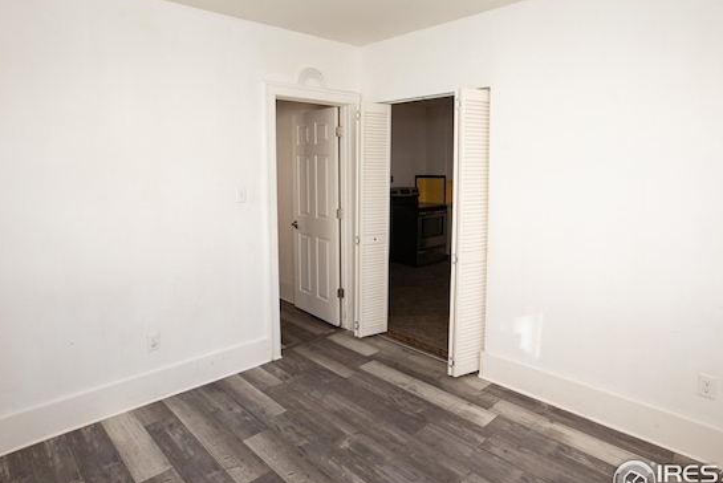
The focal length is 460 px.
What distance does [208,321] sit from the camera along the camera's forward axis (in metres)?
3.23

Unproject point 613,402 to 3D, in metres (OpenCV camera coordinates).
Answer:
(1.45, 0.93, 2.70)

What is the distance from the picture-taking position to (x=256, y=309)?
3.49 metres

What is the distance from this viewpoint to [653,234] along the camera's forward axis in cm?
248

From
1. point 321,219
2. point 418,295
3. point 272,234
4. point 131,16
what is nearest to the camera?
point 131,16

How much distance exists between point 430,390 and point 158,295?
1.91 meters

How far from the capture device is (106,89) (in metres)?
2.62

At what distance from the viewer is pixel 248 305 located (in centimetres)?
344

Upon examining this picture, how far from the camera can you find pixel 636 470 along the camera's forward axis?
2.34 metres

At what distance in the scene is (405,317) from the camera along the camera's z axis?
4549 mm

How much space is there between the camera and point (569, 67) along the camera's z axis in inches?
106

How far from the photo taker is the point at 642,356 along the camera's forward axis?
2.59m

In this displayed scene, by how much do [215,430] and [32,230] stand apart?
4.93 feet

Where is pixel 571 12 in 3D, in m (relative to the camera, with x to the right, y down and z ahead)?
(1.22, -1.34, 2.66)

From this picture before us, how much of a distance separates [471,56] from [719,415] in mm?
2520

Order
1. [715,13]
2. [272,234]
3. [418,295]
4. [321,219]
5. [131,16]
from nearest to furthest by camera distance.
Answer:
[715,13] → [131,16] → [272,234] → [321,219] → [418,295]

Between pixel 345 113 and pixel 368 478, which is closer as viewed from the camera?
pixel 368 478

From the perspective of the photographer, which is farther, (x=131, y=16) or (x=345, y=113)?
(x=345, y=113)

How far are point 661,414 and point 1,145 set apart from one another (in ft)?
12.4

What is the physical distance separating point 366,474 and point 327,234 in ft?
7.65

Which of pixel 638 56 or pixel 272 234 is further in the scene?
pixel 272 234

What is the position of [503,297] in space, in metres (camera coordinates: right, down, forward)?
(0.97, 0.38, 3.17)

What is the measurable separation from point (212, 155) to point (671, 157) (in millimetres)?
2734
